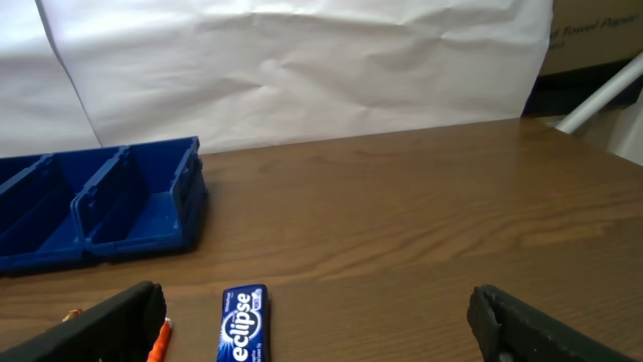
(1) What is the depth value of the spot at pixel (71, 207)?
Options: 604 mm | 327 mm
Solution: 327 mm
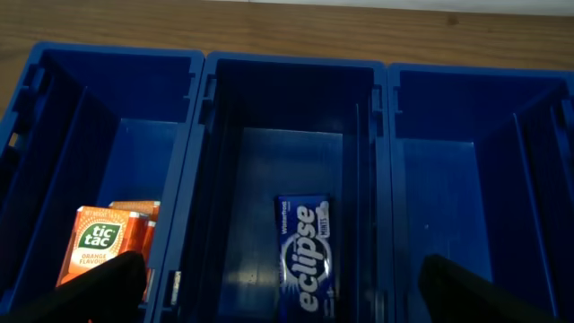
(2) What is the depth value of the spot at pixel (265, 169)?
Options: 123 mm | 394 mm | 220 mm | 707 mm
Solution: 220 mm
